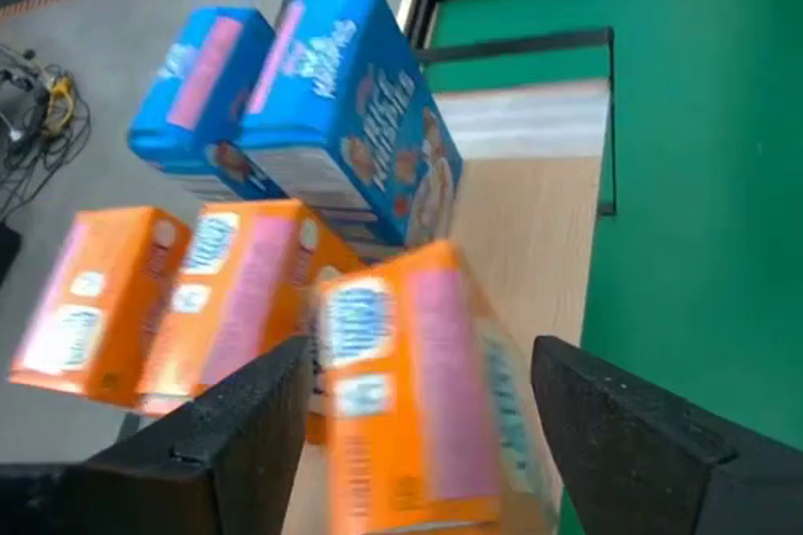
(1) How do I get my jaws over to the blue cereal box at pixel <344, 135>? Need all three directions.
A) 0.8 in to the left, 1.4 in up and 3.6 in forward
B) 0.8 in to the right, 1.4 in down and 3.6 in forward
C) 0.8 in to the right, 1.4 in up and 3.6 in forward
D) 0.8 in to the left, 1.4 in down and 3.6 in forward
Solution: A
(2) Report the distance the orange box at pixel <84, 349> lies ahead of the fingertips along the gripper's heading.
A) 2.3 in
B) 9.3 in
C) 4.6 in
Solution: A
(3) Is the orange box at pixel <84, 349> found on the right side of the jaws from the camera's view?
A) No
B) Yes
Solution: A
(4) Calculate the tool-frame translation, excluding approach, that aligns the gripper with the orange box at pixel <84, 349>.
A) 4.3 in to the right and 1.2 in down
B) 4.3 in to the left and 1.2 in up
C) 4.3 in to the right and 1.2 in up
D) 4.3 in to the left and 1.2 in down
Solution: D
